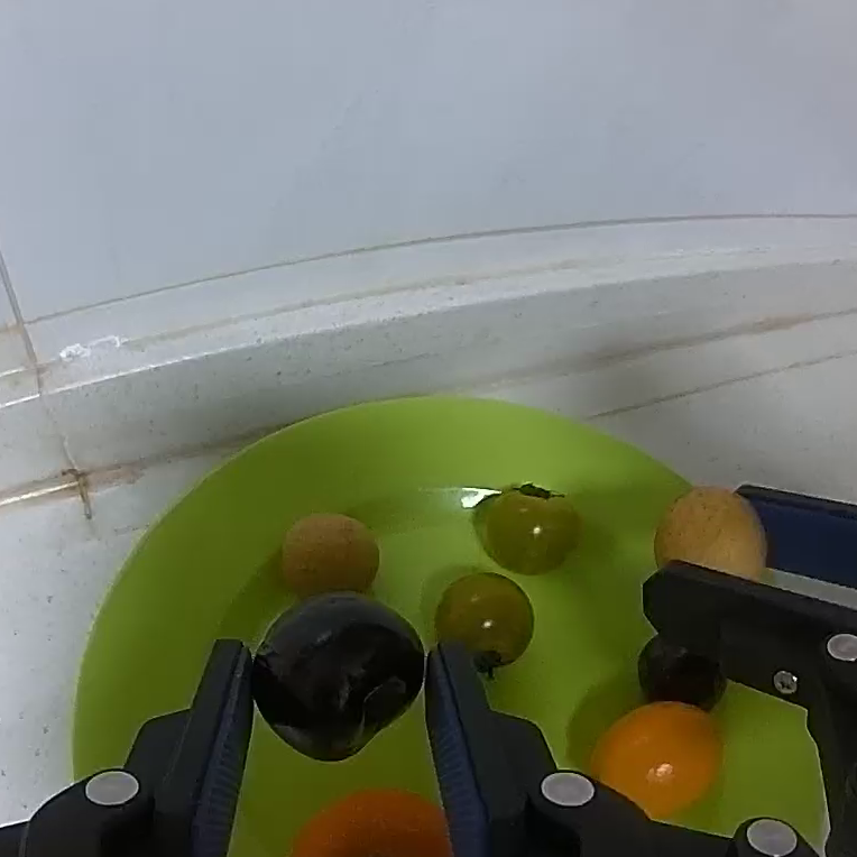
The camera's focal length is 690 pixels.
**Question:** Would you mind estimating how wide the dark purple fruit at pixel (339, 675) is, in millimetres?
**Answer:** I'd say 29 millimetres.

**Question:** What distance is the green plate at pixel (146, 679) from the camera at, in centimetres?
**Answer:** The camera is 17.7 centimetres from the green plate at pixel (146, 679).

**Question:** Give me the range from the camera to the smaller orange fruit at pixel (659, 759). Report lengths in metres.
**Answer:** Around 0.149 metres.

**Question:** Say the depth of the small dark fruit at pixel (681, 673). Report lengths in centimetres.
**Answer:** 16.7 centimetres.

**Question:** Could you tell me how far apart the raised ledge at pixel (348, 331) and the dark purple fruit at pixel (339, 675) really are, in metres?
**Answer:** It comes to 0.150 metres.

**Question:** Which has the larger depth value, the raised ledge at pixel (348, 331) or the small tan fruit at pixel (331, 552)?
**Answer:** The raised ledge is the farther one.

